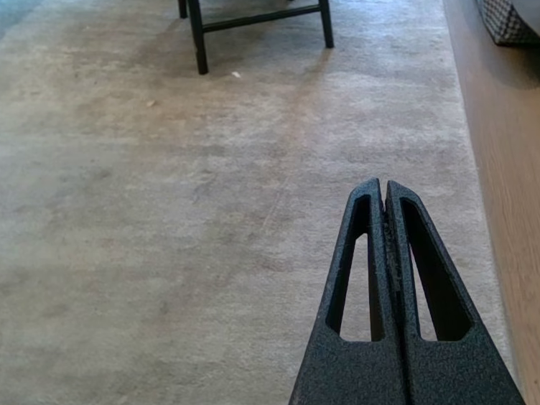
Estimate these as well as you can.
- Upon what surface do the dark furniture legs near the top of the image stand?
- They stand on a pale, mottled grey and beige rug.
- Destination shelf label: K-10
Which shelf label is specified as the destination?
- Shelf label K-10.
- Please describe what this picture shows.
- A dark, two-fingered gripper extends over a pale, mottled rug, with the legs of a dark piece of furniture at the top and a strip of wood-look floor along the right side.
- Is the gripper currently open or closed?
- The gripper is closed, with its two fingertips together.
- Depth reading at the spot at column 256, row 234 (cm)?
- Approximately 97.8 cm
